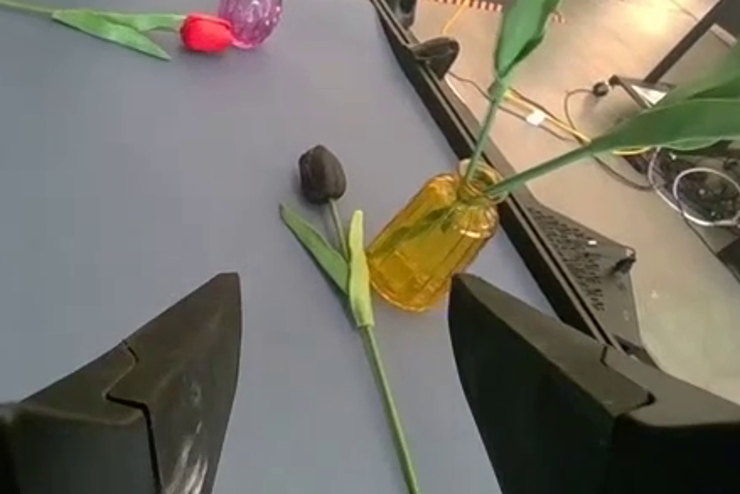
Name the side of the black tulip located at column 321, row 172 where the red tulip located at column 206, row 29 is, left or right.
Answer: Left.
Answer false or true: in the wrist camera view, the gripper is to the right of the red tulip located at column 206, row 29.
Answer: True.
Swiping the yellow vase toward the gripper: left or right, from the camera's view?
Answer: Left.
Would a sideways shift to the camera's right take the gripper toward or away from the yellow vase?
Answer: Toward.
